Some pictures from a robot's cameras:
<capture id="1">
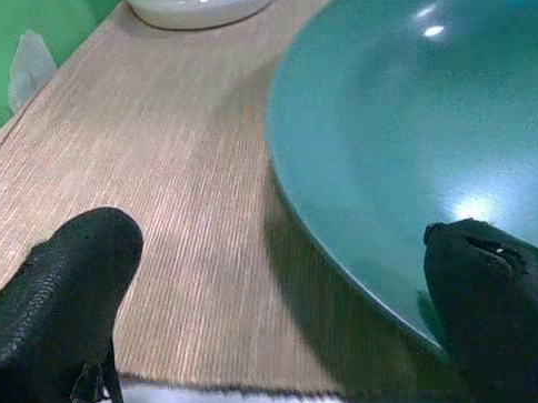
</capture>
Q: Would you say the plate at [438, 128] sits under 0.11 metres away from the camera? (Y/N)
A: N
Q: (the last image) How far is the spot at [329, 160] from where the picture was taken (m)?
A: 0.144 metres
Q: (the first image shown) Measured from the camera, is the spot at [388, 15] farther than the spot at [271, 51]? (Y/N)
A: N
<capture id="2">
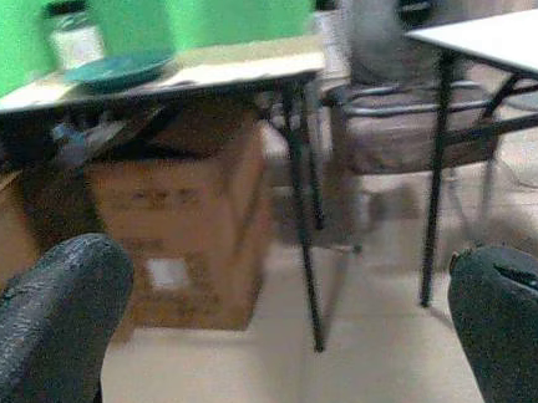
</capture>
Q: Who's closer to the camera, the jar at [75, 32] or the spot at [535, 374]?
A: the spot at [535, 374]
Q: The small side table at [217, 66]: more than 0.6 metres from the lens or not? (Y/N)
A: Y
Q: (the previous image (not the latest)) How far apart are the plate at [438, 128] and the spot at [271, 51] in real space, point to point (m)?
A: 0.106 metres
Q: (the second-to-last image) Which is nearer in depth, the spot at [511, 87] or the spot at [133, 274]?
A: the spot at [133, 274]
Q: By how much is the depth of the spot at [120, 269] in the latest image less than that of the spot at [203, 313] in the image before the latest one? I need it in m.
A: 0.036 metres
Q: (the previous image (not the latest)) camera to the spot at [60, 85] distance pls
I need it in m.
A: 0.223 metres
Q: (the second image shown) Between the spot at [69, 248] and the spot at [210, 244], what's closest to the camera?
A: the spot at [69, 248]
